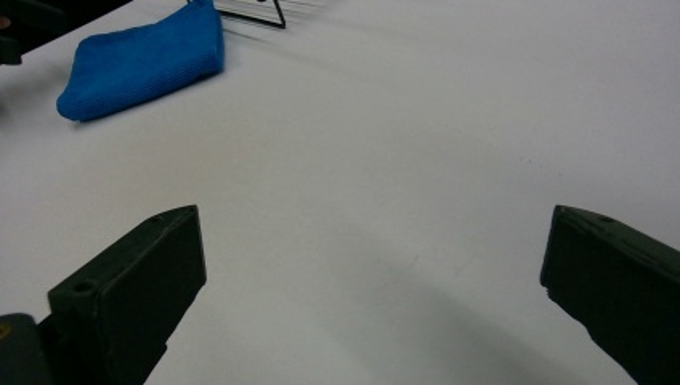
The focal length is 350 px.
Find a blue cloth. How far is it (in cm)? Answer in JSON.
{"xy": [135, 63], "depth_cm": 33.5}
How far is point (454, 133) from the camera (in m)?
0.20
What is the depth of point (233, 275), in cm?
17.3
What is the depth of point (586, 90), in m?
0.20
